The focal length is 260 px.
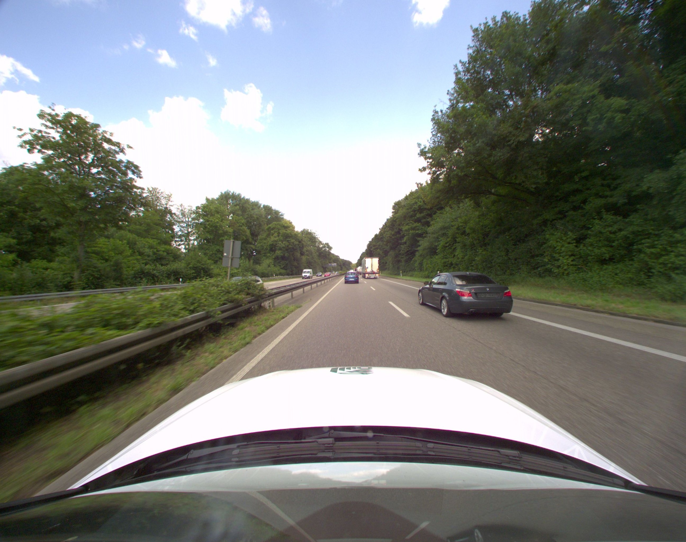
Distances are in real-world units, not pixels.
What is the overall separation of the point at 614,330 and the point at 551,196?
14.1 m

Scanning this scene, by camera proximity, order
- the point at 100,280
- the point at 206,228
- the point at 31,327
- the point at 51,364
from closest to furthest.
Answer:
the point at 51,364, the point at 31,327, the point at 100,280, the point at 206,228

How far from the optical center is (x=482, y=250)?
23685 millimetres

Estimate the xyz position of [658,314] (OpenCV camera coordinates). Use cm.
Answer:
(875, 126, 723)

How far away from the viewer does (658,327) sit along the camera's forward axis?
627 cm

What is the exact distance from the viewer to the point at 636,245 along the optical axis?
10.7 meters

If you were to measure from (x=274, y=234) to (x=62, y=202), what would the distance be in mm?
54065

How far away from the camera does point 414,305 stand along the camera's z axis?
10.8 metres

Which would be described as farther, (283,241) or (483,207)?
(283,241)

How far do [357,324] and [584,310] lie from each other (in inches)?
324

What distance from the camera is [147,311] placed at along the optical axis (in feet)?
13.2

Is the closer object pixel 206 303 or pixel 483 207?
pixel 206 303

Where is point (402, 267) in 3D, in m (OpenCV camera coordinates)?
(11.91, -0.52, 56.18)

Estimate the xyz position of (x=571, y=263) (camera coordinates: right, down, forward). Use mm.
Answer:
(12179, -325, 13960)

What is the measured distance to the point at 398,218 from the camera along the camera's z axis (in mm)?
48283

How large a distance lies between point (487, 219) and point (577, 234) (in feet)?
32.8

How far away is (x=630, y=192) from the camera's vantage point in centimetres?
1180

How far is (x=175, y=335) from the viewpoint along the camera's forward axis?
4429mm

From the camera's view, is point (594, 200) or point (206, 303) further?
point (594, 200)

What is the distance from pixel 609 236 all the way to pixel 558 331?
9.46m

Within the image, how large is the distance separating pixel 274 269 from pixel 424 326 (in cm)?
5868

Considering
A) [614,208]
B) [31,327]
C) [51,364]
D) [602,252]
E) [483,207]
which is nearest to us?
[51,364]

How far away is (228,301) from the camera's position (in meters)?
6.82
